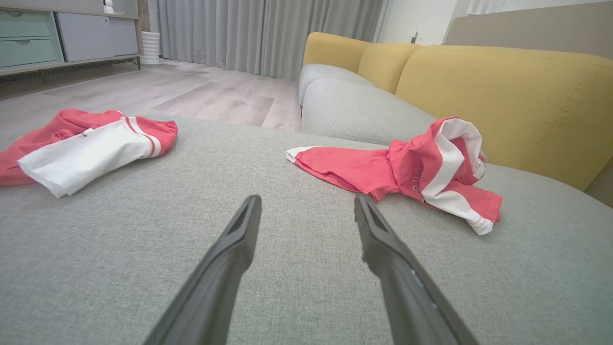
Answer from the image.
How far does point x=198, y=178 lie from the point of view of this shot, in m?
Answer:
Around 0.271 meters
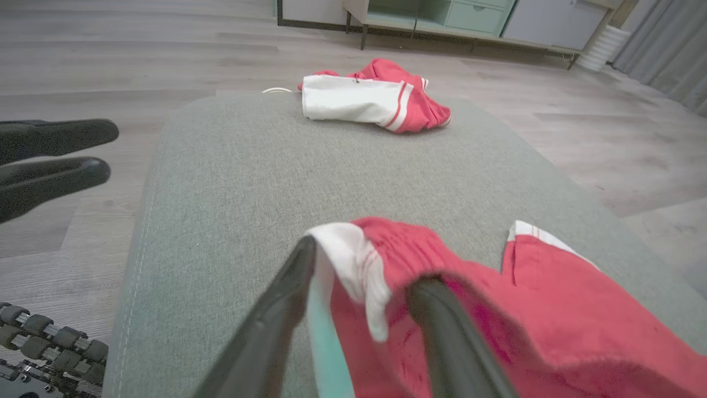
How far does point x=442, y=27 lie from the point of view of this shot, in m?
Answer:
Around 1.712 meters
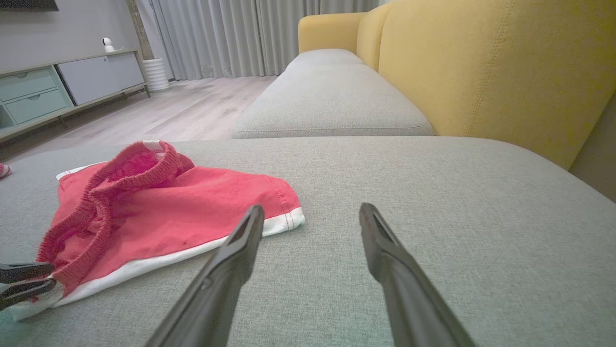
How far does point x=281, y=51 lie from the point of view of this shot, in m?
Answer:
Around 3.373 meters
